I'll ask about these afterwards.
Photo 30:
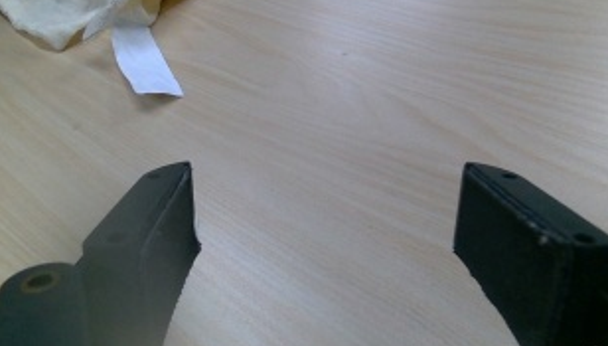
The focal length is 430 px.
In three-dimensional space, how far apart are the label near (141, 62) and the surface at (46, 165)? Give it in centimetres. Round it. around 9 cm
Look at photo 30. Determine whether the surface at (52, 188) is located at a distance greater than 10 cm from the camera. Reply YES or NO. YES
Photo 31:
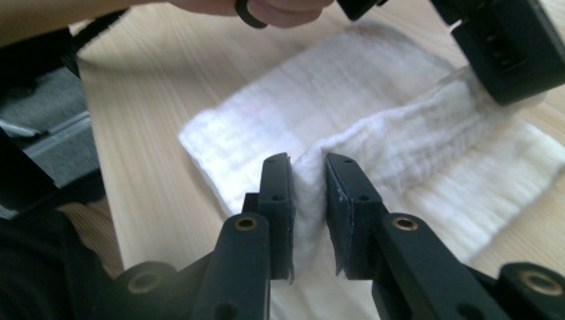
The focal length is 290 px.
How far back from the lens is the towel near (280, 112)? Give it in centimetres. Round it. around 18 cm
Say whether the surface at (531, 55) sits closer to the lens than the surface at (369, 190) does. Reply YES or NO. NO
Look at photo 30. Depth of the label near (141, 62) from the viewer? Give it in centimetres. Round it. around 27 cm
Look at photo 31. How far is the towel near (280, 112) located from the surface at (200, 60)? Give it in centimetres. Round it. around 9 cm
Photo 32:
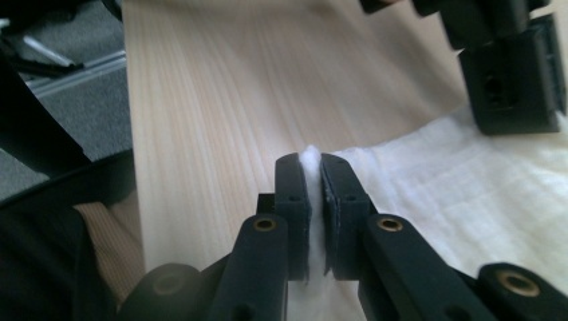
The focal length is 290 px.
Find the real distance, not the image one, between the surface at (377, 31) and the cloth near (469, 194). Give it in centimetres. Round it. around 11 cm
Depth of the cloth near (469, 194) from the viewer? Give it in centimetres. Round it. around 12 cm
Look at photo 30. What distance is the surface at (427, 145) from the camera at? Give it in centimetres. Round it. around 20 cm
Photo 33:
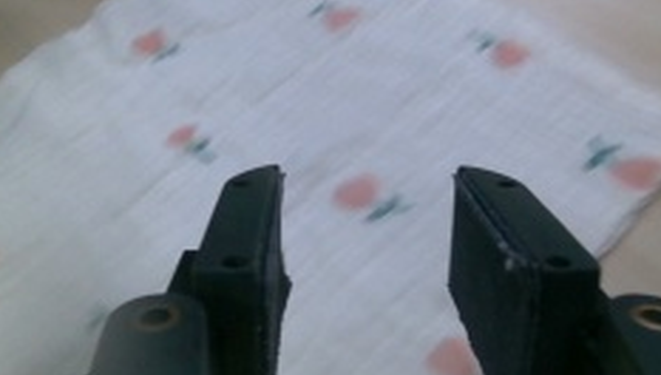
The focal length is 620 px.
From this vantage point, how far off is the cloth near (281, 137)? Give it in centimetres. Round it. around 26 cm
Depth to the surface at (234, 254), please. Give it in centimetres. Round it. around 8 cm
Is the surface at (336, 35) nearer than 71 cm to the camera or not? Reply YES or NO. YES
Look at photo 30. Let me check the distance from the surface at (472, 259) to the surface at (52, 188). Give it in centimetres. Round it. around 20 cm
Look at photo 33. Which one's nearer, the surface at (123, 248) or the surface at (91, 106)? the surface at (123, 248)
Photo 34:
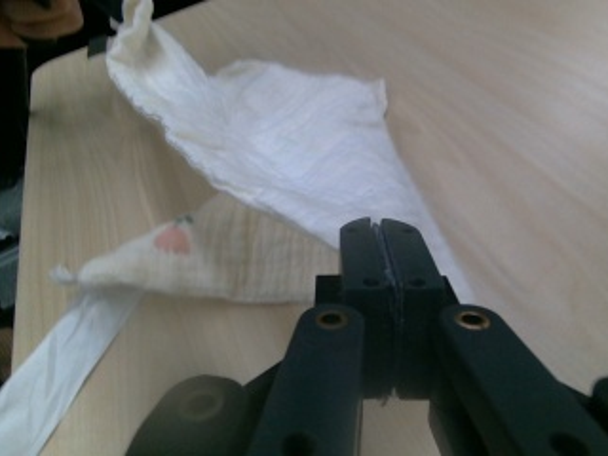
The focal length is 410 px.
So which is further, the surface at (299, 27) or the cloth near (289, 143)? the surface at (299, 27)
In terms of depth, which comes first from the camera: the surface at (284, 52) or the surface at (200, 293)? the surface at (200, 293)
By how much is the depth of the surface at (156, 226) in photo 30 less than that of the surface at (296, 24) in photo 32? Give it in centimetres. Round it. 11 cm
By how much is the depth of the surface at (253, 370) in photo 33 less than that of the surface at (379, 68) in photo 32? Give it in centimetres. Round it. 9 cm
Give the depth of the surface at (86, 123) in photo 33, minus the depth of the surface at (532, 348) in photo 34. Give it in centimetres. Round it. 12 cm
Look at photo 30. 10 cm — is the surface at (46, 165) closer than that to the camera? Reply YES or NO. NO
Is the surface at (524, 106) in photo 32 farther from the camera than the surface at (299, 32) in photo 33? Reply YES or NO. NO
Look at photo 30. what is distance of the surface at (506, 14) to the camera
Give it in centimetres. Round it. around 26 cm
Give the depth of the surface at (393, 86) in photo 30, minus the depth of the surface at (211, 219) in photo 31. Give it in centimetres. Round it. 8 cm
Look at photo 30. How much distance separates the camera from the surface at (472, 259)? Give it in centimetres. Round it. around 9 cm
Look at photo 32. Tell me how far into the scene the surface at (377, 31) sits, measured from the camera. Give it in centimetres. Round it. around 17 cm
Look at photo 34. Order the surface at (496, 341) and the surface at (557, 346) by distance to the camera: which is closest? the surface at (496, 341)
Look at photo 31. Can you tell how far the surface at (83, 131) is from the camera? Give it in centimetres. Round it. around 115 cm
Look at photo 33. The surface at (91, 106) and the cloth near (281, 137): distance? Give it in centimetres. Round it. around 10 cm
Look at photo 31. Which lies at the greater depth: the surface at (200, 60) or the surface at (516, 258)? the surface at (200, 60)
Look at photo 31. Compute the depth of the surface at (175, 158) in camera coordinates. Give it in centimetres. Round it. around 18 cm
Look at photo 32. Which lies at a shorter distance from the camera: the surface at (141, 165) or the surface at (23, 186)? the surface at (141, 165)
